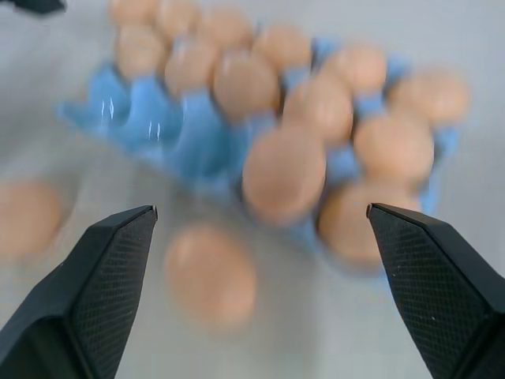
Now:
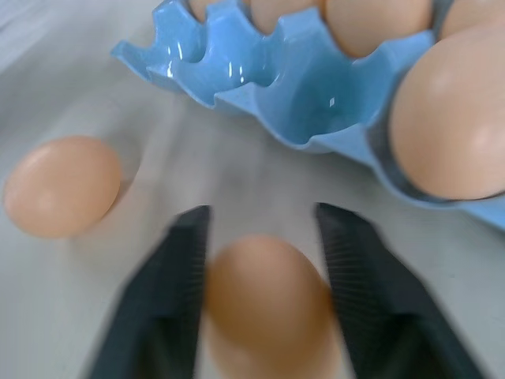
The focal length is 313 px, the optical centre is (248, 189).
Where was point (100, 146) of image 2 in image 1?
[42, 188]
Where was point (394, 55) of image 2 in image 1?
[251, 129]
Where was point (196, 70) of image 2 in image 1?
[121, 129]
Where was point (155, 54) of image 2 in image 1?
[89, 113]
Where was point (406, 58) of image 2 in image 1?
[258, 131]
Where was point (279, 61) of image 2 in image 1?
[182, 126]
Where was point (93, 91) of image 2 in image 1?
[33, 137]
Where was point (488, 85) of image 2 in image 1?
[285, 157]
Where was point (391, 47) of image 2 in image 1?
[250, 124]
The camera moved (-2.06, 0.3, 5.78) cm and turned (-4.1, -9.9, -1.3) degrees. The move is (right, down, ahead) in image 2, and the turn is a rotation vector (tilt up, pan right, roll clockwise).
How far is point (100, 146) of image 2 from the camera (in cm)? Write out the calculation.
In image 1: (42, 188)
Lens distortion: small
Without the rotation = (42, 188) rotated by (4.1, 9.9, 1.3) degrees = (112, 163)
Disparity in y = 163 − 146 = 17 px
Pixels from centre = 163 − 189 = -26 px
Depth = (focal length × move down − pixels from centre × move ahead) / disparity = (313 × 0.3 − (-26) × 5.78) / 17 = (93.9 − (-150.28)) / 17 = 244.18 / 17 = 14.4 cm
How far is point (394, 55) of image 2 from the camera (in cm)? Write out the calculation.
In image 1: (251, 129)
Lens distortion: small
Without the rotation = (251, 129) rotated by (4.1, 9.9, 1.3) degrees = (308, 105)
Disparity in x = 308 − 394 = -86 px
Pixels from centre = 308 − 248 = 60 px
Depth = (focal length × move right − pixels from centre × move ahead) / disparity = (313 × (-2.06) − 60 × 5.78) / (-86) = (-644.78 − 346.8) / (-86) = -991.58 / (-86) = 11.5 cm
